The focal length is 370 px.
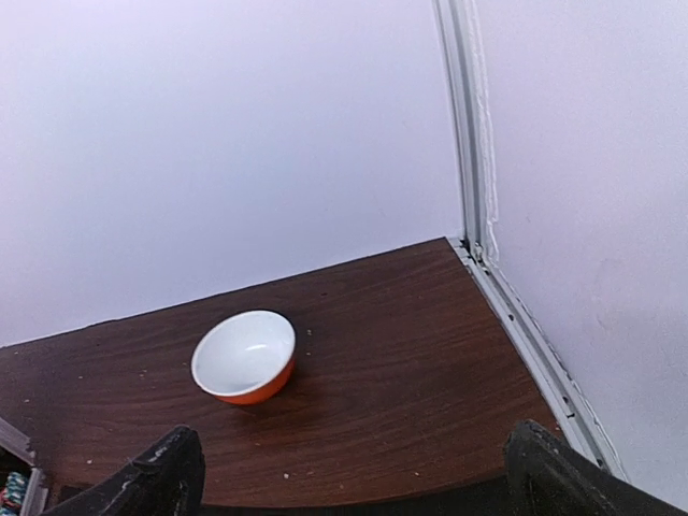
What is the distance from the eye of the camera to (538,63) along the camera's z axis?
0.265 metres

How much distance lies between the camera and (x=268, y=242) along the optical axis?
0.528 metres

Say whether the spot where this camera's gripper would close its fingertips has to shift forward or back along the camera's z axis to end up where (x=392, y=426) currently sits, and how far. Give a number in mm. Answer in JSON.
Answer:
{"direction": "forward", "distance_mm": 219}

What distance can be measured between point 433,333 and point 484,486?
18.7cm

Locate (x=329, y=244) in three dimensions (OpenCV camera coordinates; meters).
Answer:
(-0.029, -0.016, 0.541)

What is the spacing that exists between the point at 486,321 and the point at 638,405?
19.4 centimetres

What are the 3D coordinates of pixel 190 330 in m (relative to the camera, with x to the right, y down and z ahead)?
(-0.233, 0.110, 0.495)

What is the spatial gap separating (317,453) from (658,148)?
36.2 centimetres

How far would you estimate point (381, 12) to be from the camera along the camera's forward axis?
37.8 cm

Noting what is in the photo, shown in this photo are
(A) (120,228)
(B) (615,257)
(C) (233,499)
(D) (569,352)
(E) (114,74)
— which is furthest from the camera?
(A) (120,228)

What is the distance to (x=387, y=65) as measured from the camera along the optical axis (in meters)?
0.414

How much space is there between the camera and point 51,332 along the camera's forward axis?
1.895 ft

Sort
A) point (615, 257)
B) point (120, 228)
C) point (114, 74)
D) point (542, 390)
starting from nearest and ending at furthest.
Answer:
1. point (615, 257)
2. point (542, 390)
3. point (114, 74)
4. point (120, 228)

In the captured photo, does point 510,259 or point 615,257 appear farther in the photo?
point 510,259

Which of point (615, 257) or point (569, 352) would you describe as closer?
point (615, 257)

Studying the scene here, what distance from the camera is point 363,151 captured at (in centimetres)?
47.3

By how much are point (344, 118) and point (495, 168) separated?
20.4cm

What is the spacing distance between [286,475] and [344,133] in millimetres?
400

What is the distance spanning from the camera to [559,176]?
297mm

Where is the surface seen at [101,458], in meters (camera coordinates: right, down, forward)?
(-0.297, 0.244, 0.321)

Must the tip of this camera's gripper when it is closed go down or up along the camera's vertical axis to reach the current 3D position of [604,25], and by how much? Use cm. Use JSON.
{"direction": "up", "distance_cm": 20.8}

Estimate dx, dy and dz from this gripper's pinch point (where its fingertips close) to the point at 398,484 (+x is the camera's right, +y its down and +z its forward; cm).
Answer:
(3.9, 13.6, 17.0)

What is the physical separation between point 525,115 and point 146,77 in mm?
454

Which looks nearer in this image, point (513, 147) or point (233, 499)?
point (233, 499)

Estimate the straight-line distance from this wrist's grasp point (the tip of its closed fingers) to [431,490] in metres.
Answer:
0.220

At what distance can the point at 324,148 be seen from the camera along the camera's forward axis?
466 mm

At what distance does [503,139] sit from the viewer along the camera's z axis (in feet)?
1.273
